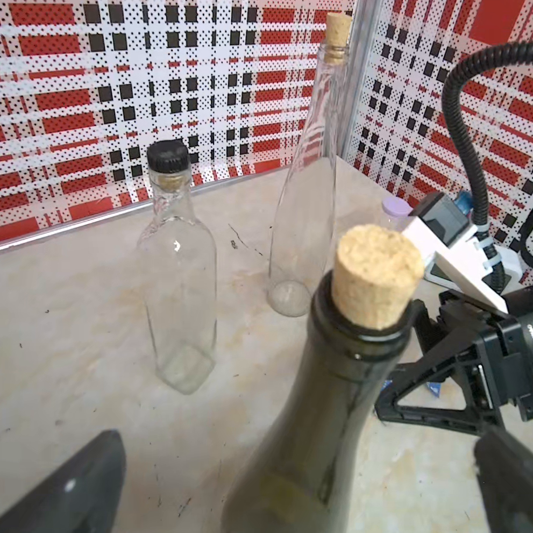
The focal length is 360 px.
Question: Is the tool tip left of the cork @ (367, 276)?
(A) Yes
(B) No
Answer: (A)

Question: up/down in my cam frame to face the cork @ (367, 276)
(A) down
(B) up
Answer: (B)

Question: Checking: how far is the cork @ (367, 276) from my camera right now?
(A) 34 millimetres
(B) 89 millimetres
(C) 143 millimetres
(D) 55 millimetres
Answer: (B)

